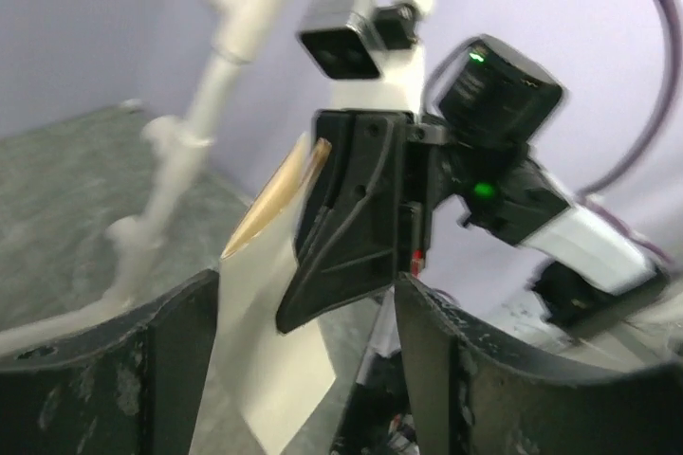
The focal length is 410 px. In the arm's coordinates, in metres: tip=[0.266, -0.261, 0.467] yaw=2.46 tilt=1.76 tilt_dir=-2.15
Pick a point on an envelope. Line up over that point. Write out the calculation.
Envelope: pixel (272, 365)
Spot straight below the gripper: (228, 381)
Offset right in the picture ≈ 0.022 m
Offset up in the picture ≈ 0.019 m
Picture right, in the arm's axes = (cos(yaw), sin(yaw)) = (cos(2.46), sin(2.46)) = (-0.777, 0.630)
Picture up, in the arm's axes = (-sin(yaw), cos(yaw)) = (-0.630, -0.777)
Move = offset right × picture right + offset up × picture up = 0.022 × (-0.777, 0.630) + 0.019 × (-0.630, -0.777) = (-0.029, -0.001) m
Goal = tip + move = (0.266, -0.261) + (-0.029, -0.001) = (0.237, -0.262) m
Length of the move = √((-0.029)² + (-0.001)²) = 0.029 m
Already lined up (within 0.02 m)? 0.029 ≥ 0.02, so no
